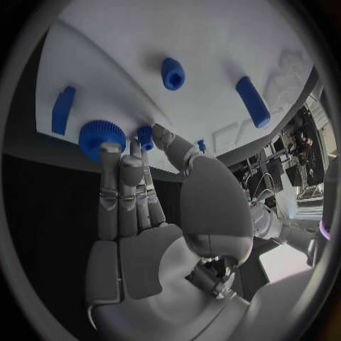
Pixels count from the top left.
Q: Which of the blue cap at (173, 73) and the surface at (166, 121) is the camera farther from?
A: the surface at (166, 121)
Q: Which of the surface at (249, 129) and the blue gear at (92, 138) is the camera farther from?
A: the surface at (249, 129)
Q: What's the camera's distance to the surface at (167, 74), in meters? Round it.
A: 0.04 meters
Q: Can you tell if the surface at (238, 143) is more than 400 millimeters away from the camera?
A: no
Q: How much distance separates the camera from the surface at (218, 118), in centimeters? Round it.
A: 13 centimeters
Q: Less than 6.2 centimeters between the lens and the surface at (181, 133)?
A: no
